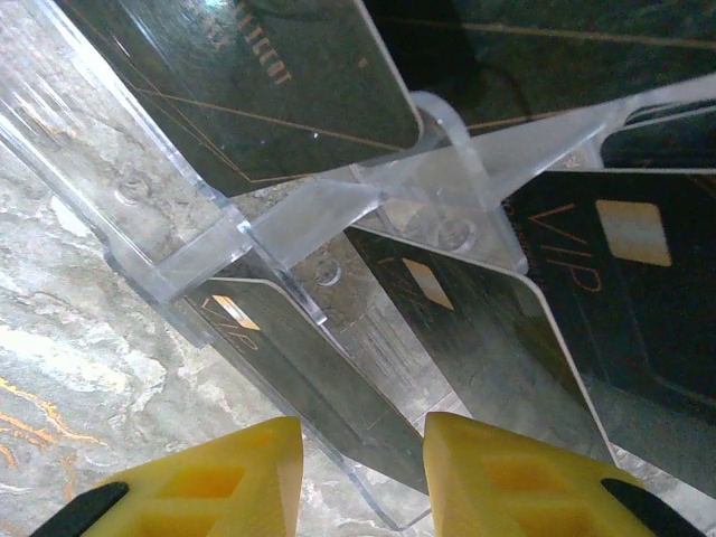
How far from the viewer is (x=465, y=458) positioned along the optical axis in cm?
7.0

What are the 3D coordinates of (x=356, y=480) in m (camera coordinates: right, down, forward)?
(-0.001, 0.078, 0.159)

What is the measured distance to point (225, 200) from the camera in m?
0.111

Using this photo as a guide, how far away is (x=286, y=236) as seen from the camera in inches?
4.21

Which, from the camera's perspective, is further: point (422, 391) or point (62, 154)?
point (422, 391)

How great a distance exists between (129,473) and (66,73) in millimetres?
81

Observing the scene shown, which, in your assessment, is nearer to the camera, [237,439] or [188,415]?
[237,439]

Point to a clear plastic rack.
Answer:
(324, 213)

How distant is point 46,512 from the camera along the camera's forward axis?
124mm

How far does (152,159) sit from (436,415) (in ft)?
0.282

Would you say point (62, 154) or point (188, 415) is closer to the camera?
point (62, 154)

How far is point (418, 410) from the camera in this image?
6.17 inches

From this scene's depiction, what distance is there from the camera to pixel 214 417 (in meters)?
0.131

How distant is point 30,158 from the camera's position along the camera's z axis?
0.094 metres

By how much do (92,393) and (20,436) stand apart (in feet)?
0.068

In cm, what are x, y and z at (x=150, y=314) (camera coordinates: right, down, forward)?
(-5.5, 1.2, 11.4)

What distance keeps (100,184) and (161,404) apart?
0.063 meters

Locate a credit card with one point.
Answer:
(291,358)

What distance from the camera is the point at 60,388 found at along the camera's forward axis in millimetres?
113
